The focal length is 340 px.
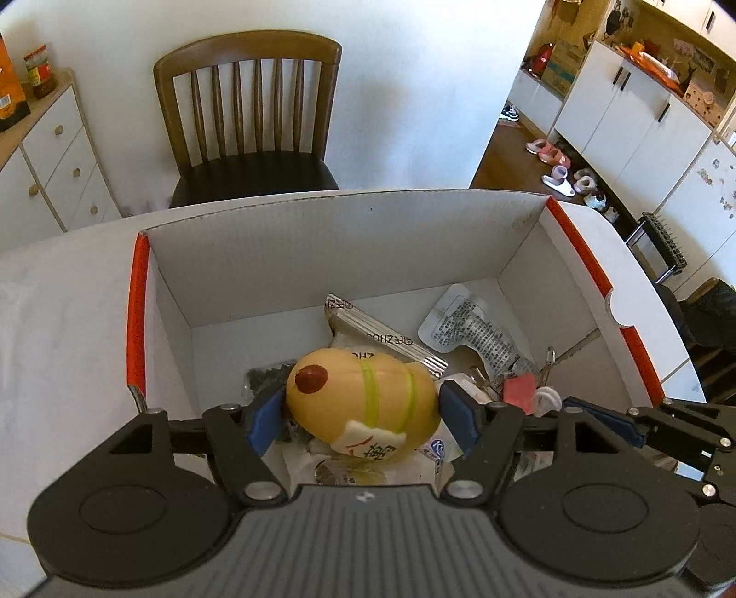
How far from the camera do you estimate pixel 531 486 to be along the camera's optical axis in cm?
5.6

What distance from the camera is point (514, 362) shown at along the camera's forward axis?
9.71 inches

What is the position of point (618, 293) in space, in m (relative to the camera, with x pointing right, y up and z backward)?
(0.312, 0.015, -0.336)

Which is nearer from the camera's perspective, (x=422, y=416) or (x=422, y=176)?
(x=422, y=416)

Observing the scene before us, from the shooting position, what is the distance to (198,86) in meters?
0.649

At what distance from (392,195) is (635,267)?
1.365ft

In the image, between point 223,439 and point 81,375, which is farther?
point 81,375

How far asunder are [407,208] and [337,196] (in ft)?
0.151

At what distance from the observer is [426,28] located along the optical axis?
0.675m

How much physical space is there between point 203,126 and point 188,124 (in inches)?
1.66

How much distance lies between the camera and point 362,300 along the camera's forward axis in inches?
10.71

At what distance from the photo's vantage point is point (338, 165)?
103.9 centimetres

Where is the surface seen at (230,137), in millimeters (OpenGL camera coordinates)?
(-367, 463, -816)

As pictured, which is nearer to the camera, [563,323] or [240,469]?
[240,469]

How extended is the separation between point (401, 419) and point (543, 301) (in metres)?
0.186

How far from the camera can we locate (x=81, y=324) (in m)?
0.221

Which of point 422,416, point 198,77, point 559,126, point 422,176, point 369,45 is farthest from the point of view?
point 559,126

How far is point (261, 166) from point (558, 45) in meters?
2.299

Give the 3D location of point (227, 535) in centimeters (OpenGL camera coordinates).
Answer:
(-2.3, -3.9, -4.6)

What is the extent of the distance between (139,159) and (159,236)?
2.992ft

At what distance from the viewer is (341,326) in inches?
9.05

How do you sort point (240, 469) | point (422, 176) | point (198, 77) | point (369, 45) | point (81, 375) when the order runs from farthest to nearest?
1. point (422, 176)
2. point (369, 45)
3. point (198, 77)
4. point (81, 375)
5. point (240, 469)

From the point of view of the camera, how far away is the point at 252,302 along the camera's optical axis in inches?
9.23
